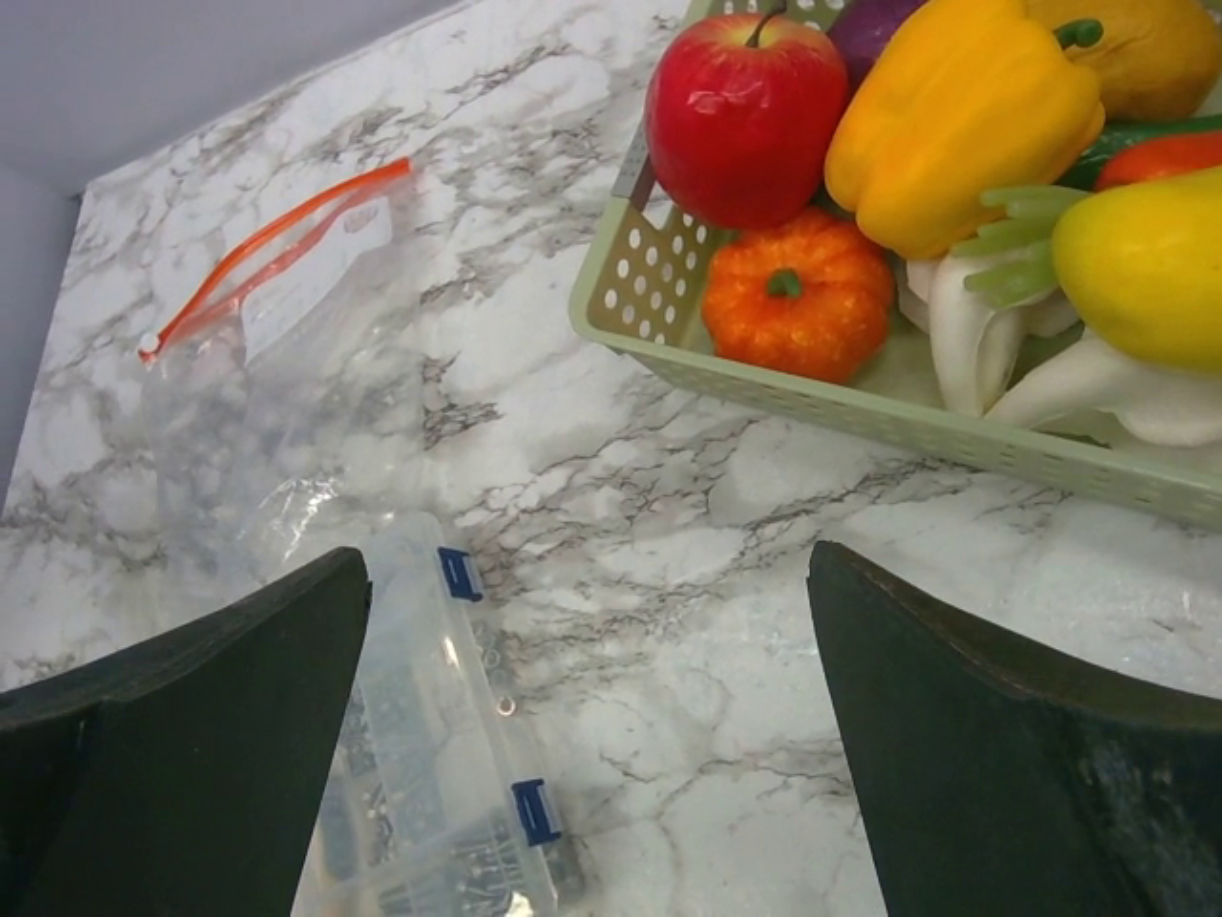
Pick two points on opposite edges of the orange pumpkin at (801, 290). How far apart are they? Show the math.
Physical size ≈ 7.6 cm
Endpoints: (709, 270), (888, 309)
Size in pixels = √((888 − 709)² + (309 − 270)²) = 183 px
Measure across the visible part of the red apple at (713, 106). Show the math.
Physical size ≈ 7.1 cm
Endpoints: (649, 86), (827, 144)
Size in pixels = √((827 − 649)² + (144 − 86)²) = 187 px
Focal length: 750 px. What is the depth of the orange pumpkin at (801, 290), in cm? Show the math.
Distance from the camera = focal length × physical size / size in pixels = 750 × 7.6 / 183 = 31.1 cm
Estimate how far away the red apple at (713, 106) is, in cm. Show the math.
Distance from the camera = focal length × physical size / size in pixels = 750 × 7.1 / 187 = 28.5 cm
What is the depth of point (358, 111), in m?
0.576
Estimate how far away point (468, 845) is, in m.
0.357
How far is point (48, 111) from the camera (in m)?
0.690
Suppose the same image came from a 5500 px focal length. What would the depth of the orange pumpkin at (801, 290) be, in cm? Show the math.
Distance from the camera = focal length × physical size / size in pixels = 5500 × 7.6 / 183 = 228.4 cm
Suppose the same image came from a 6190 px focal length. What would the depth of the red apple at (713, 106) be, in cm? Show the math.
Distance from the camera = focal length × physical size / size in pixels = 6190 × 7.1 / 187 = 235.0 cm
